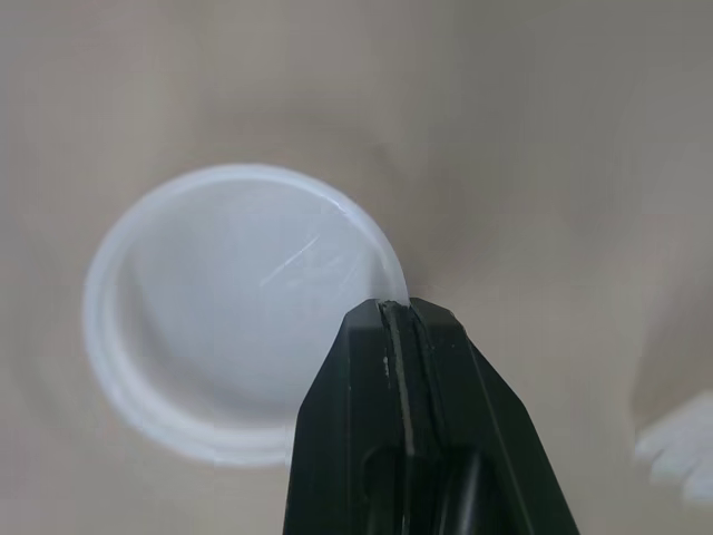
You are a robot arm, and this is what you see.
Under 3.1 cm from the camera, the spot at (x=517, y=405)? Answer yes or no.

No

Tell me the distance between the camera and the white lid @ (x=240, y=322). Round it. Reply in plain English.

The camera is separated from the white lid @ (x=240, y=322) by 11 cm.

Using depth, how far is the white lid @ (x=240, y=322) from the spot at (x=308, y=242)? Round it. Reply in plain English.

The 3D distance between the white lid @ (x=240, y=322) and the spot at (x=308, y=242) comes to 3 cm.

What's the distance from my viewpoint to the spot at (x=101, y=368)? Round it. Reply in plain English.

From the viewpoint of this photo, the spot at (x=101, y=368) is 10 cm away.

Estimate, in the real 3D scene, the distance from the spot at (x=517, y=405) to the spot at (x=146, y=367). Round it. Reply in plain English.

Measured point to point, the spot at (x=517, y=405) and the spot at (x=146, y=367) are 8 cm apart.

